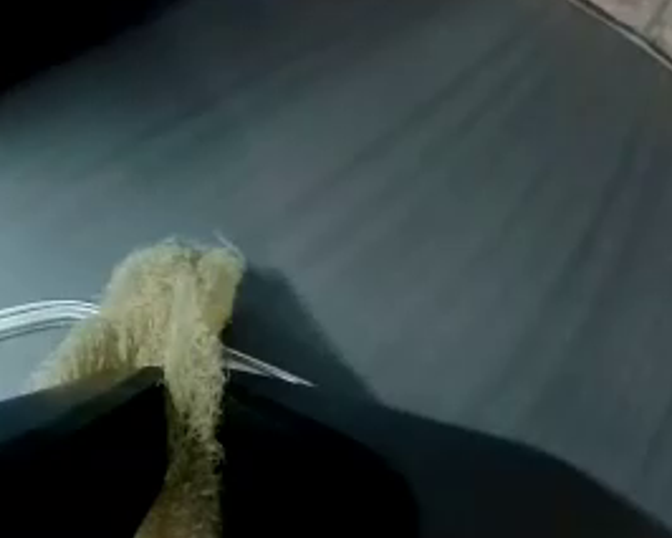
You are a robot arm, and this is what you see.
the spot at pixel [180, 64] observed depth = 201 mm
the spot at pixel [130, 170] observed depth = 165 mm
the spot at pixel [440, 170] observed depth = 198 mm
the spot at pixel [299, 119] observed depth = 196 mm
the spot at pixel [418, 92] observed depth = 221 mm
